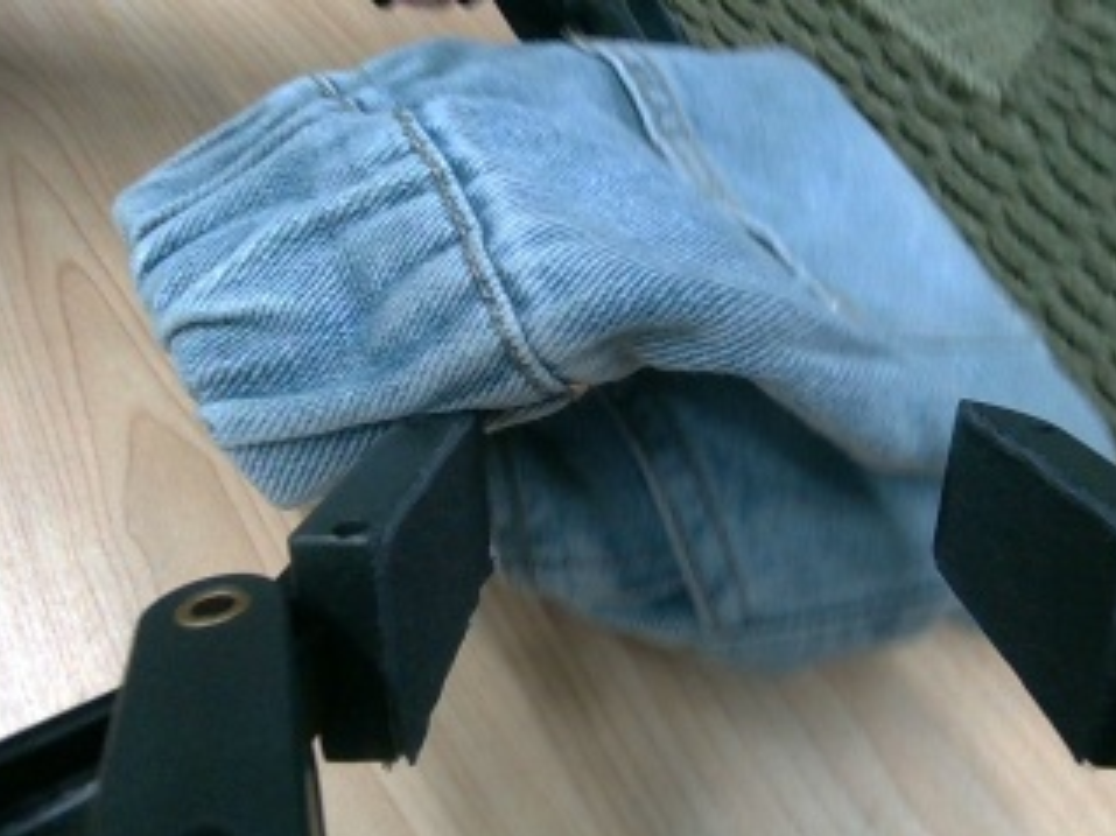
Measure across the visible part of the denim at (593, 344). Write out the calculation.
True size ≈ 14.2 cm
Edge pixels: (372, 64), (836, 652)
Apparent size = √((836 − 372)² + (652 − 64)²) = 749 px
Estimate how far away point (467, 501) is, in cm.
9.1
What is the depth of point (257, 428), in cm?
9.6
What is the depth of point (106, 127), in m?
0.25
